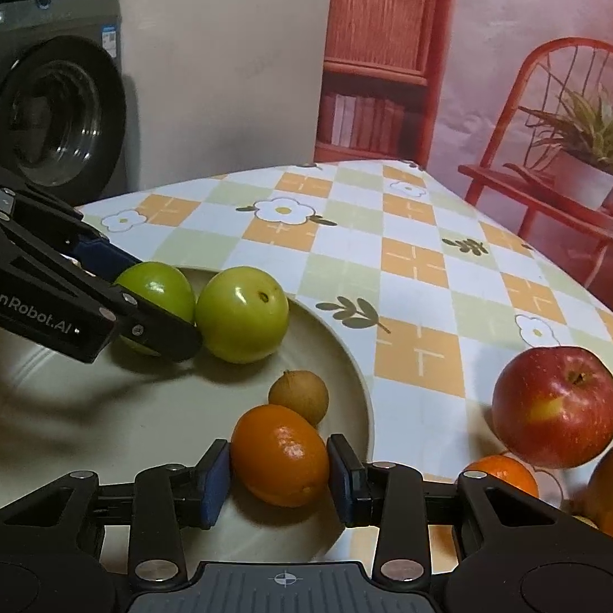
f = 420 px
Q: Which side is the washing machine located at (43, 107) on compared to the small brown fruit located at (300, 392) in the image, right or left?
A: Left.
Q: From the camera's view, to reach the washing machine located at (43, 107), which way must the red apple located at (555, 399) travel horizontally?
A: Left.
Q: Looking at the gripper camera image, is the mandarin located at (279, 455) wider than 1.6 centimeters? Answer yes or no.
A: Yes.
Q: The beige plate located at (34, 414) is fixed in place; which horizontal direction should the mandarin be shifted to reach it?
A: Left.
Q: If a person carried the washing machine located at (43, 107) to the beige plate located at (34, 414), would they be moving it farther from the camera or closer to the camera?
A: Closer.
